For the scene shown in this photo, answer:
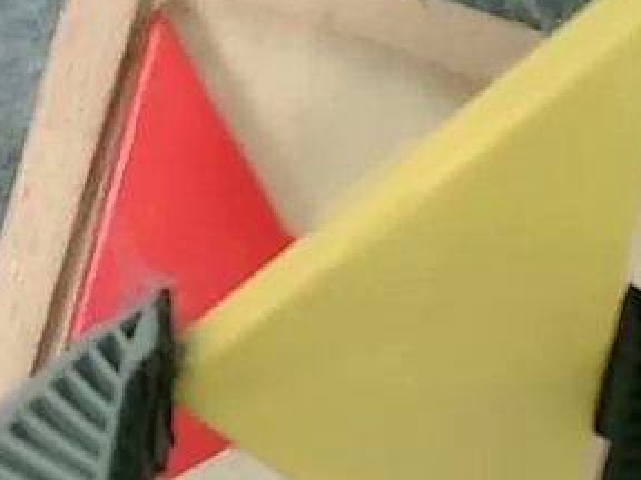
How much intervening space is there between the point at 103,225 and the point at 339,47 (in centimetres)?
4.7

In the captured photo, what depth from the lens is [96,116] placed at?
0.153 m

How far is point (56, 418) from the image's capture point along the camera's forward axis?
100 mm

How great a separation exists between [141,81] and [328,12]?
0.030 metres

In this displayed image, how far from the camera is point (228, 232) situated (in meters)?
0.161

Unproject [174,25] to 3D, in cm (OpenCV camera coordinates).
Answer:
(-2.2, -3.3, 15.1)

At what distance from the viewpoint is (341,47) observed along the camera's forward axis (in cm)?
15.4

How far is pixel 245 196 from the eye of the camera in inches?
6.30

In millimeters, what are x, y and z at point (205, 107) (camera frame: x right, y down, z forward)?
(-18, -20, 154)

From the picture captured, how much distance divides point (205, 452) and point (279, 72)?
0.211 ft

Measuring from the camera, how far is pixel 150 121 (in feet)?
0.503

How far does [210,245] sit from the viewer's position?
6.37 inches

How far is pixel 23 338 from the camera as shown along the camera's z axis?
16.4cm
